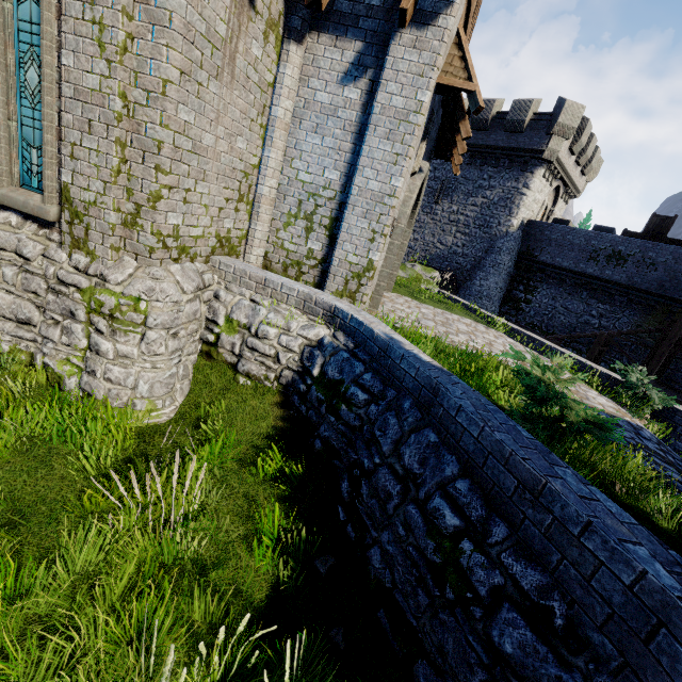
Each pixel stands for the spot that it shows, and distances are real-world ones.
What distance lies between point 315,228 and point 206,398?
426 cm

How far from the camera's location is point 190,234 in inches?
235

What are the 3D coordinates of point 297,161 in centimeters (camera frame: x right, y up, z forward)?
(-92, 385, 731)

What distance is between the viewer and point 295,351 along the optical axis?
5.79m

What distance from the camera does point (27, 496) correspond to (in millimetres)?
4062

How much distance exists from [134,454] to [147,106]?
4.95m

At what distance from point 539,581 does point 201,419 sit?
480 centimetres

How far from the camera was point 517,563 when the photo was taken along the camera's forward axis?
2680mm

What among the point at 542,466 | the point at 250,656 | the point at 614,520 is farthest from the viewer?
the point at 250,656

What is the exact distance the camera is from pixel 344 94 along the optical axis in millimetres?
6750

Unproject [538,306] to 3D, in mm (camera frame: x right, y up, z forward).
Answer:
(14175, 2484, 24453)

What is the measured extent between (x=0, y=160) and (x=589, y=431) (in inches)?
365

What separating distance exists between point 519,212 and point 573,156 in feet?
19.7

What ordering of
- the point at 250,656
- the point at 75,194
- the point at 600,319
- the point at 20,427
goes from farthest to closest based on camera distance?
the point at 600,319 → the point at 75,194 → the point at 20,427 → the point at 250,656

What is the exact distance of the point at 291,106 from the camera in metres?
6.93

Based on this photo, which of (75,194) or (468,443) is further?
(75,194)

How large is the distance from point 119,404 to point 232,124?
5.15m

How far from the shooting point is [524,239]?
2475 cm

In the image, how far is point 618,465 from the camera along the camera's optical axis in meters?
4.06

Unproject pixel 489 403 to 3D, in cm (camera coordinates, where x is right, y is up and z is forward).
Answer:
(164, -69, 376)

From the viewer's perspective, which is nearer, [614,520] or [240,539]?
[614,520]

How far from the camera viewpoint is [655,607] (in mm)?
1996

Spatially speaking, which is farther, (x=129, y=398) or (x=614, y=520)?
(x=129, y=398)
